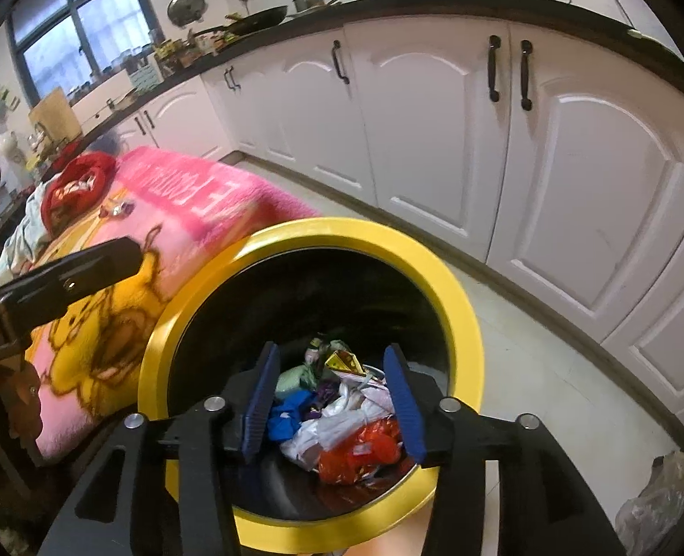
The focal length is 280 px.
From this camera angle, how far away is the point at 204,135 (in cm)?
139.8

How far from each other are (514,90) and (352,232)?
40.2cm

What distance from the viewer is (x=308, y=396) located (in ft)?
1.137

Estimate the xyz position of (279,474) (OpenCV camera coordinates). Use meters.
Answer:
(-0.081, 0.260, 0.297)

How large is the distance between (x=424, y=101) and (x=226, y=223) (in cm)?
49.3

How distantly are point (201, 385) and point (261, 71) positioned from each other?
1063 mm

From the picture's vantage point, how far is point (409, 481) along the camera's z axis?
0.384 ft

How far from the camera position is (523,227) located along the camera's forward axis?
0.508m

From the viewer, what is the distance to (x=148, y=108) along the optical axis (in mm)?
1069

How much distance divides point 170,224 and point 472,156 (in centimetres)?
55.2

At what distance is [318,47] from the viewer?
1.827 feet

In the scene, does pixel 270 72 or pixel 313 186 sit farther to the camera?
pixel 313 186

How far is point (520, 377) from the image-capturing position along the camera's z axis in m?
0.556

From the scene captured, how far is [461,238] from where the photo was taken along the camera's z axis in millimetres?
695

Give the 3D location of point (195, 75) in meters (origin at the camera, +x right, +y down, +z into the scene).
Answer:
(-0.839, -1.187, 1.140)

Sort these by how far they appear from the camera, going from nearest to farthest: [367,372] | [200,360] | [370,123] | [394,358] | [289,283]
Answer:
[394,358] < [200,360] < [289,283] < [367,372] < [370,123]

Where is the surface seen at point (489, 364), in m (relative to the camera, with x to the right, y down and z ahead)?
(0.369, 0.214, 0.605)

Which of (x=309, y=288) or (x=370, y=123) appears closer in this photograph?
(x=309, y=288)

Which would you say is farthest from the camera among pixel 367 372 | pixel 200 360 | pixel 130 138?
pixel 130 138

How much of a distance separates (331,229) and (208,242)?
0.378 feet

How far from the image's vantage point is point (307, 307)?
333 mm

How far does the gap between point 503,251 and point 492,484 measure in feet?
1.712

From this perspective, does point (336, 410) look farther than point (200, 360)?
Yes
